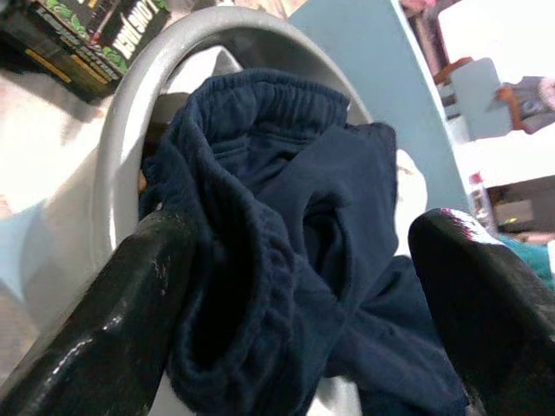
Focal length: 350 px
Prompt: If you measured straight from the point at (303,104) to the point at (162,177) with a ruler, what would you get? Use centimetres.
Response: 12.3

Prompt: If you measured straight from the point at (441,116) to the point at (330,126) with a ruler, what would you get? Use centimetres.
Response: 20.1

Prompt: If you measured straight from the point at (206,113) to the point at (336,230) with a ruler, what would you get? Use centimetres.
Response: 8.8

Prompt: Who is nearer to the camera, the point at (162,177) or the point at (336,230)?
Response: point at (162,177)

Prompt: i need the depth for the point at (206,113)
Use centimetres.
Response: 15.0

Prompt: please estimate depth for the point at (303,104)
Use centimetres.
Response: 21.9

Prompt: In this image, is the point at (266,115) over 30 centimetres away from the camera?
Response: No.

